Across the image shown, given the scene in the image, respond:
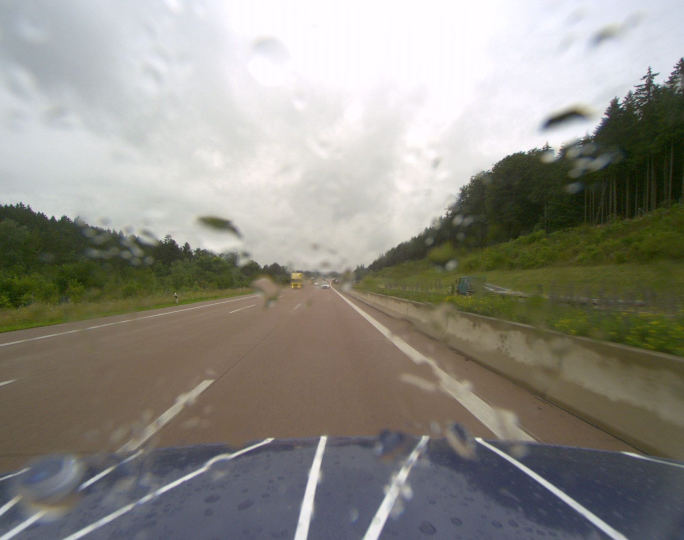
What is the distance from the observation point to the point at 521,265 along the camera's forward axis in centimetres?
5357

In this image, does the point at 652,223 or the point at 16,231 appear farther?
the point at 16,231

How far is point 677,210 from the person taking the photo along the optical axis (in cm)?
4107

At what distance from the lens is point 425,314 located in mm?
8819

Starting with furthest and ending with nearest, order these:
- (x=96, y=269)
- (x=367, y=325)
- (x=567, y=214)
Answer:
(x=567, y=214) → (x=96, y=269) → (x=367, y=325)

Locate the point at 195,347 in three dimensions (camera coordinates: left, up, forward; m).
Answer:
(4.09, -2.13, 7.98)

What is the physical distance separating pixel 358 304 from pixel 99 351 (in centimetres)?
1528

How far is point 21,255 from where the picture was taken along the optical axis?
70270 millimetres

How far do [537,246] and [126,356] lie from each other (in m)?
68.9

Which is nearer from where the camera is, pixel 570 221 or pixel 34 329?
pixel 34 329

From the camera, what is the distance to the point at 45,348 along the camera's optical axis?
801 cm

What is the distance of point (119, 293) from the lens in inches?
1557

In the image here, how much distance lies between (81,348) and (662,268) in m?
42.5

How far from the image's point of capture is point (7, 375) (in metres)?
5.52

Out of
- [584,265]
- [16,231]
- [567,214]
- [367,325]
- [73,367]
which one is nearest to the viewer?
[73,367]

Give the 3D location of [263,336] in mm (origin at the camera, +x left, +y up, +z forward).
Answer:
(2555, -2136, 9364)

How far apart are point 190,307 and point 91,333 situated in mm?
11575

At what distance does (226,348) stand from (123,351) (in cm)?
276

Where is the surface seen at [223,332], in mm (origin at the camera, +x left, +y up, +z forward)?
(4263, -2227, 10413)

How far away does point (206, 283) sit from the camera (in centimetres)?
7070

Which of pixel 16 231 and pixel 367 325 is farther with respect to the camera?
pixel 16 231

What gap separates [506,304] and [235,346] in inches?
284

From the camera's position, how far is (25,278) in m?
32.5
